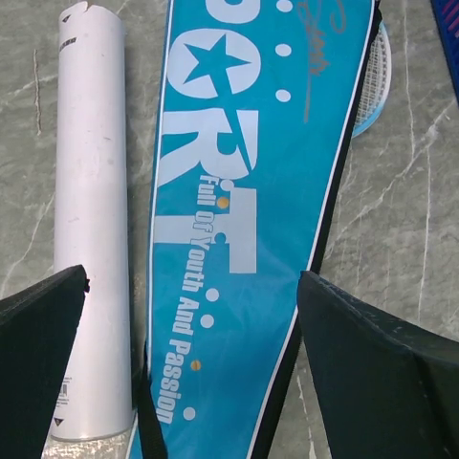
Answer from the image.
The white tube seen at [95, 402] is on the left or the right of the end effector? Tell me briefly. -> To line up with the white tube seen at [95, 402], the gripper must shift left.
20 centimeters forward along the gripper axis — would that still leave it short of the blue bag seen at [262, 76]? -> Yes
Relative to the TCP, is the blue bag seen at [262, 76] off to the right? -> Yes
